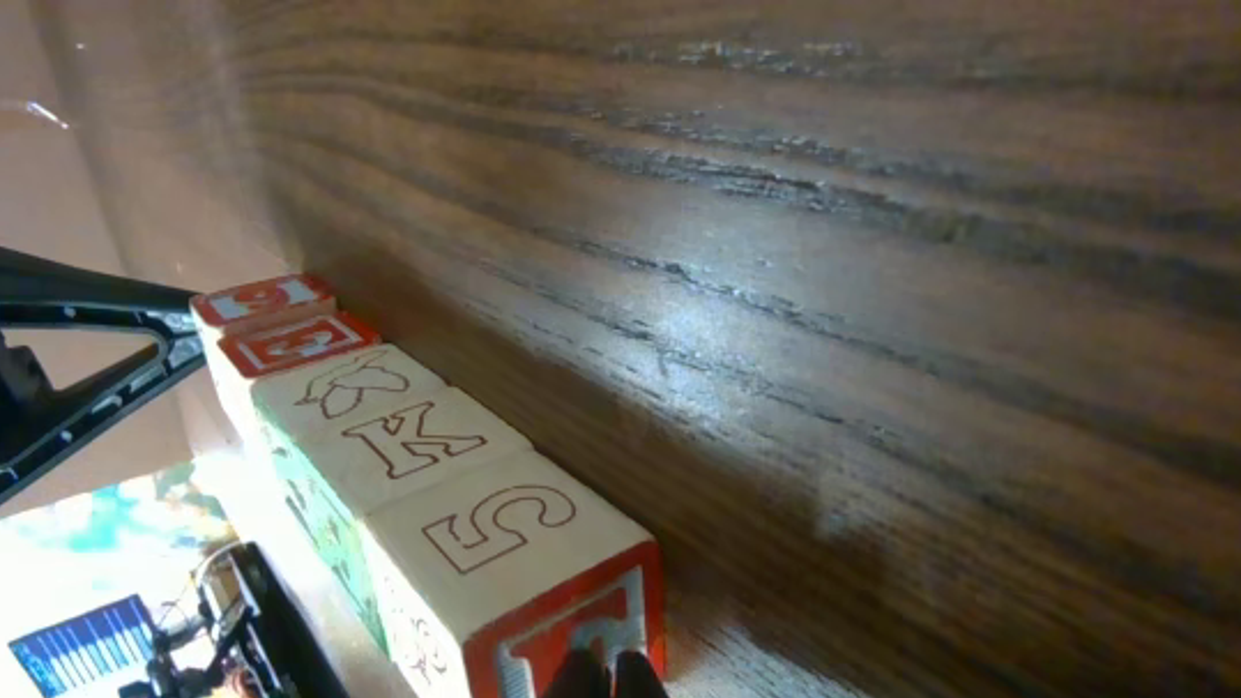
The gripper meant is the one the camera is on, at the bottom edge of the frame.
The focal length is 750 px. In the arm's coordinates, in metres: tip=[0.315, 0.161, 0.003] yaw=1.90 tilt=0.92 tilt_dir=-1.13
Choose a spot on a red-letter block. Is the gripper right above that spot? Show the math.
Red-letter block: at (512, 563)
Where the gripper would land: (661, 648)
Error right in the image ≈ -0.012 m
Error up in the image ≈ 0.015 m
Image right, in the arm's axes = (cos(yaw), sin(yaw)) = (cos(1.90), sin(1.90)) = (-0.323, 0.946)
Image up, in the arm's axes = (-sin(yaw), cos(yaw)) = (-0.946, -0.323)
Move = error right × image right + error up × image up = -0.012 × (-0.323, 0.946) + 0.015 × (-0.946, -0.323) = (-0.010, -0.016) m
Target = tip + move = (0.315, 0.161) + (-0.010, -0.016) = (0.305, 0.145) m
Length of the move = √((-0.010)² + (-0.016)²) = 0.019 m
Lined up (within 0.02 m)? 0.019 < 0.02, so yes
